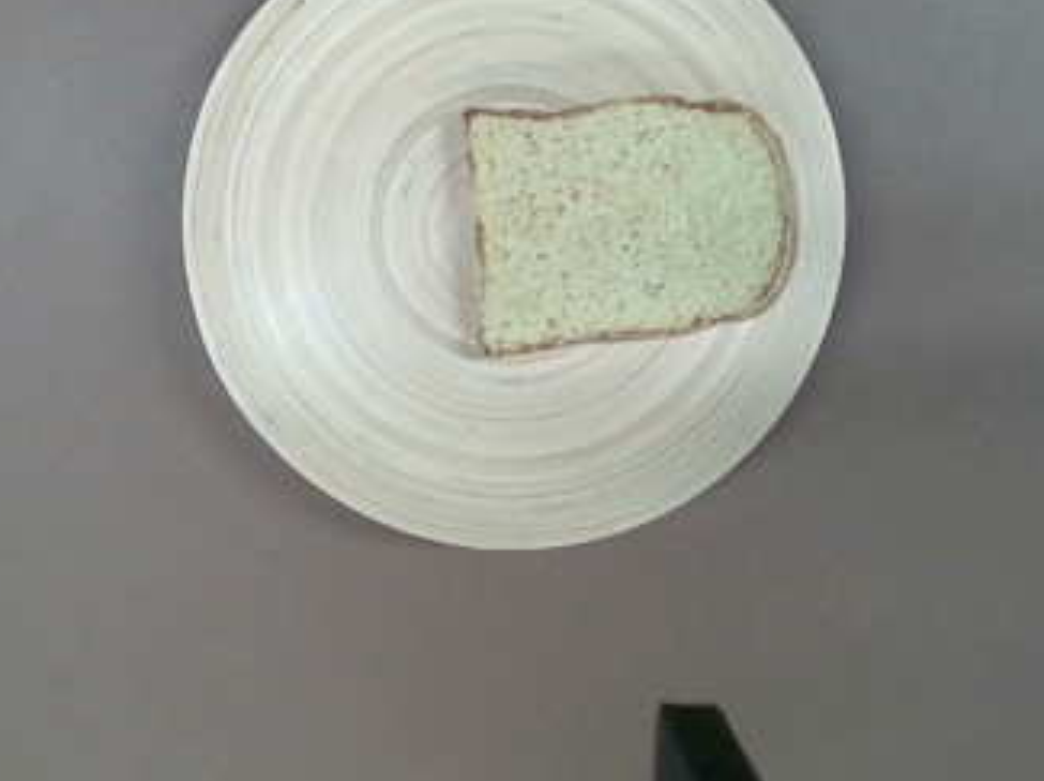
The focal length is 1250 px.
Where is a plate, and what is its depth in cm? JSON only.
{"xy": [332, 261], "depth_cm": 60.0}
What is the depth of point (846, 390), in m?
0.611
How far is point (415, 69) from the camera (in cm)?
58.7
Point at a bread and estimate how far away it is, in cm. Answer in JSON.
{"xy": [631, 213], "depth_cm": 57.2}
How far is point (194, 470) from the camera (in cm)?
63.2
